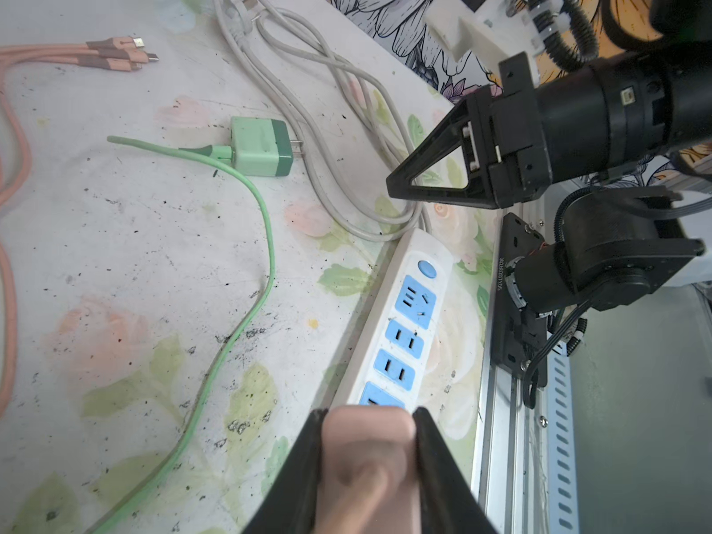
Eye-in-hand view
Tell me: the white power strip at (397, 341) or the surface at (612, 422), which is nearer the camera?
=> white power strip at (397, 341)
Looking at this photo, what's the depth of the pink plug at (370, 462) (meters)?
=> 0.078
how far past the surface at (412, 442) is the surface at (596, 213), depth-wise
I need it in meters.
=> 0.163
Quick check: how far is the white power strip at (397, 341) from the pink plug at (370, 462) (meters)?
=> 0.155
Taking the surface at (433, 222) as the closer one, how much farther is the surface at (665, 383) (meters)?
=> 0.085
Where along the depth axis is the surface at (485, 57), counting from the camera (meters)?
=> 0.188
